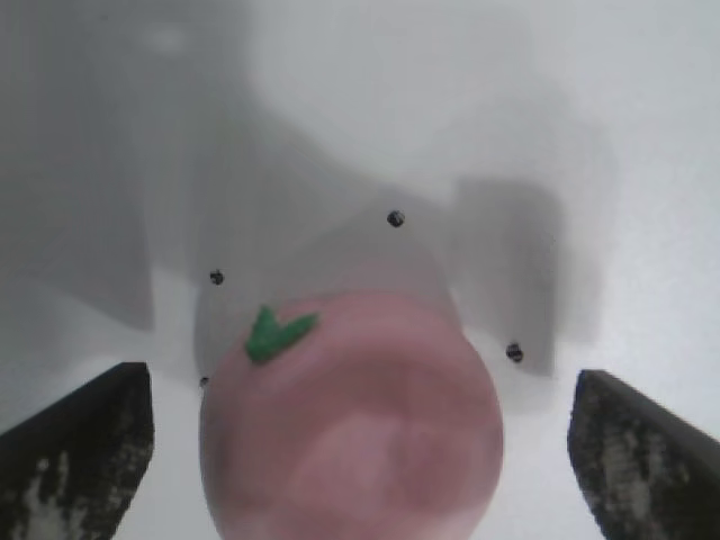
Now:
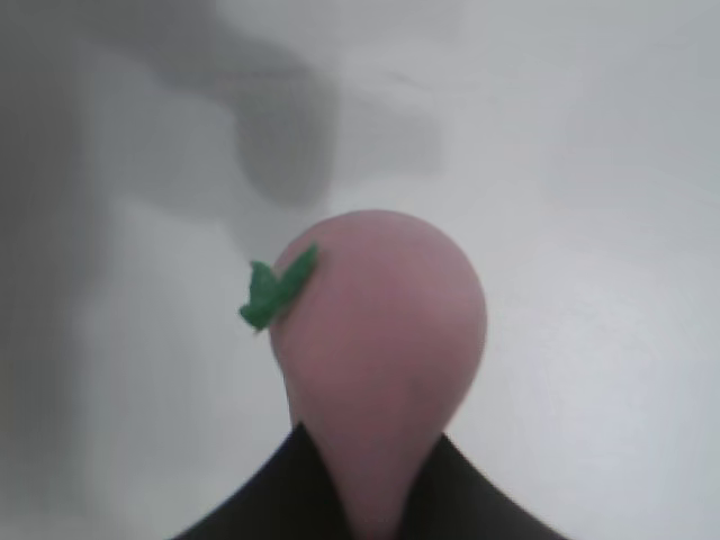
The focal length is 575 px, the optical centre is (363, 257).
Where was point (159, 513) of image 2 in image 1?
out of view
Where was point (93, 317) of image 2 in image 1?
out of view
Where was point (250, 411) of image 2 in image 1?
[167, 476]
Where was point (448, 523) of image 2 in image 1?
on the gripper
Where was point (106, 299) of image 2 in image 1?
out of view
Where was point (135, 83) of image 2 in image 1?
out of view
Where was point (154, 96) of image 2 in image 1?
out of view
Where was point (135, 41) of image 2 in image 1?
out of view
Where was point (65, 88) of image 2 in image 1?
out of view
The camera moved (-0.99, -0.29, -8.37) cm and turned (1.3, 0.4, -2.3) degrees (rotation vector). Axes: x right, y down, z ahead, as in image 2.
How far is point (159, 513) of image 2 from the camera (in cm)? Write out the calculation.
Same point in image 1: out of view, so can't triangulate
Estimated depth ≈ 25.1 cm
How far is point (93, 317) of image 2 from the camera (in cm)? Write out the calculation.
Same point in image 1: out of view, so can't triangulate
Estimated depth ≈ 23.6 cm
